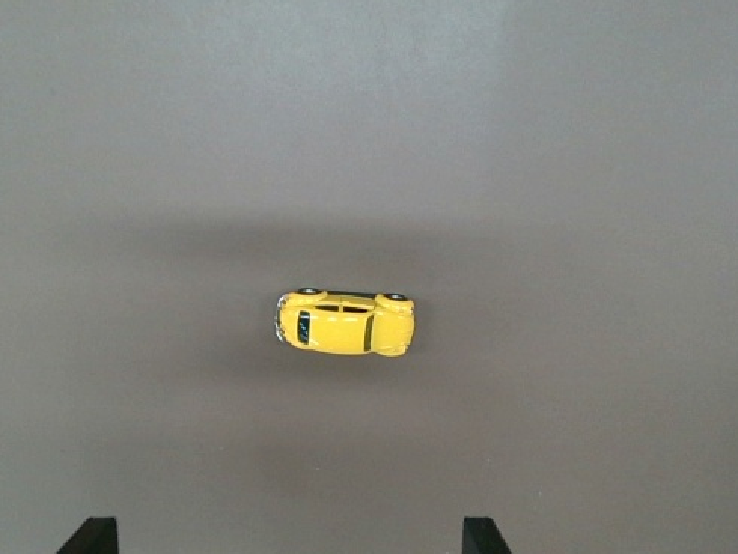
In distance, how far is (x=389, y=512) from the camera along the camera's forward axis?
524 millimetres

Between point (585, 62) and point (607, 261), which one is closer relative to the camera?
point (585, 62)

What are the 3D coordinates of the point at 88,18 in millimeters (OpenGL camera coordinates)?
(-199, 183, -408)

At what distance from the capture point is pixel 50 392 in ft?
1.56

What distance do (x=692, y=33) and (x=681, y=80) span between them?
0.03 m

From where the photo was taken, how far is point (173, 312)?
1.525 ft

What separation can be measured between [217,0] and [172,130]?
95 millimetres

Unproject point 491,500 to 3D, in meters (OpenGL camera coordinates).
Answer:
(0.111, -0.203, -0.525)

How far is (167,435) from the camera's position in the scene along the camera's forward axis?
492 mm

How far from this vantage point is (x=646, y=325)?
19.31 inches

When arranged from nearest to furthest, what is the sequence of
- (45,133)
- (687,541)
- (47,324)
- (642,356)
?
(45,133)
(47,324)
(642,356)
(687,541)

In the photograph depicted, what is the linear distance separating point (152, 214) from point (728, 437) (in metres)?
0.52

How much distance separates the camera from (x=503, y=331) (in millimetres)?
485

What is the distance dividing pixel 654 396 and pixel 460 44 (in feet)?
1.09

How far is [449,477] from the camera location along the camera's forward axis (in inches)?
20.37

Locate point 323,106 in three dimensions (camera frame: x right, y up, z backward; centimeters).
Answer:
(-3.4, 12.5, -43.3)

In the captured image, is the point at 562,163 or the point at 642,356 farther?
the point at 642,356

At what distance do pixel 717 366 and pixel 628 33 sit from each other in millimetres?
279

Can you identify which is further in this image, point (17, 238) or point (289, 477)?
point (289, 477)

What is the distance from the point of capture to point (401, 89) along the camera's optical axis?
43.4cm

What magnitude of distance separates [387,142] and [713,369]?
0.33 metres

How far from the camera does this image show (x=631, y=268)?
1.567 ft

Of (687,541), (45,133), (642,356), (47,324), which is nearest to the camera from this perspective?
(45,133)
